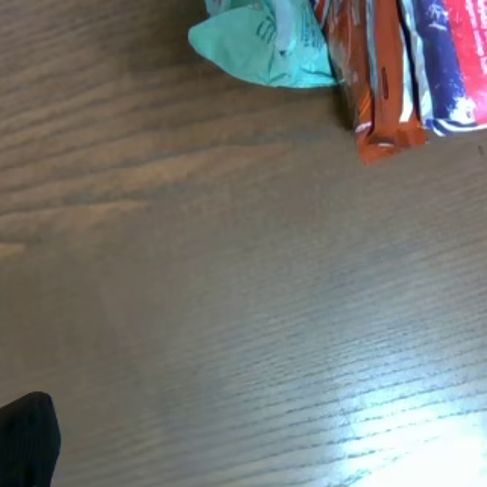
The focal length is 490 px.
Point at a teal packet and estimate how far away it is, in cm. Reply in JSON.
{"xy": [258, 37], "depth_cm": 22.4}
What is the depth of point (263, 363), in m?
0.275
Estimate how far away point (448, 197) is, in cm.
26.4
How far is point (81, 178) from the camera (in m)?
0.274
